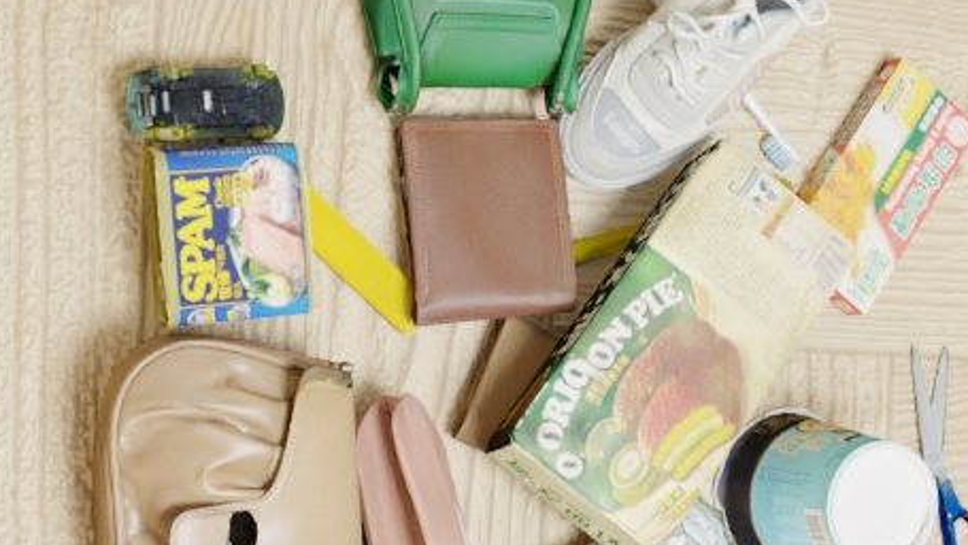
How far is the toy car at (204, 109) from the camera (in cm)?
109.7
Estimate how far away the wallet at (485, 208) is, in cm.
116.2
